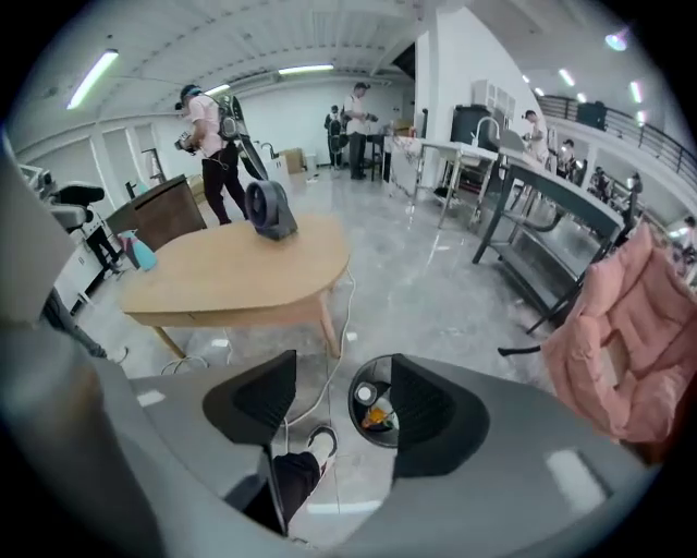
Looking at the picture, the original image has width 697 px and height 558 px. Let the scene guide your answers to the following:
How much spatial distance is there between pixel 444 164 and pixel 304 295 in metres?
2.46

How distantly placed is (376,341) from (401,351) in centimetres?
12.1

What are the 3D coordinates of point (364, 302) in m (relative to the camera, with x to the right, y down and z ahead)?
(0.104, 0.151, 0.883)

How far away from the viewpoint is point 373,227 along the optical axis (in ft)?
4.92

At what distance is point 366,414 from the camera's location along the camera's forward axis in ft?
1.57

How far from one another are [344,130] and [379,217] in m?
2.35

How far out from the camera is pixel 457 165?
1.07m

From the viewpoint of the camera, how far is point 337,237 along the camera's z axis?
1.703 ft

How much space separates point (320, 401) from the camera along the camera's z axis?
0.54 metres

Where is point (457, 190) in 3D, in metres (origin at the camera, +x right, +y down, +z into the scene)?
(1.318, -0.989, 1.583)

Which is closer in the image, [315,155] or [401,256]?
[401,256]

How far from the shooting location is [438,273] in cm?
103.1

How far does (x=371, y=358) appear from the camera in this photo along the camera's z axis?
2.184 ft

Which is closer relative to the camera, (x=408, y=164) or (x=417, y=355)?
(x=417, y=355)

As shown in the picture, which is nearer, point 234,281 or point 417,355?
point 234,281

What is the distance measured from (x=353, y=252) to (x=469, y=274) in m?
0.87

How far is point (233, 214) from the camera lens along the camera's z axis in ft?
6.66

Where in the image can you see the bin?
[375,410]
